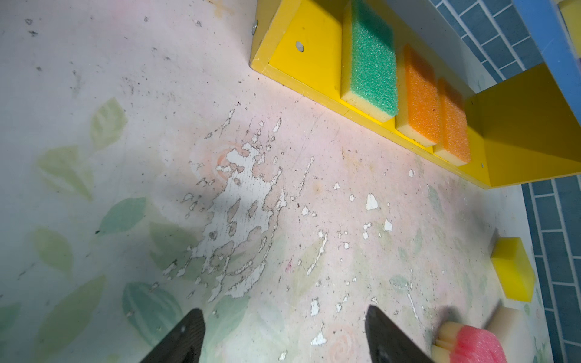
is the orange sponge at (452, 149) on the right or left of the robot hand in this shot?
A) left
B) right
B) right
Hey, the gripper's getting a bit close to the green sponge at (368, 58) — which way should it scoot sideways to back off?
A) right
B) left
B) left
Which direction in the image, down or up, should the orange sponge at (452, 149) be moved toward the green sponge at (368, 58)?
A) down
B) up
B) up
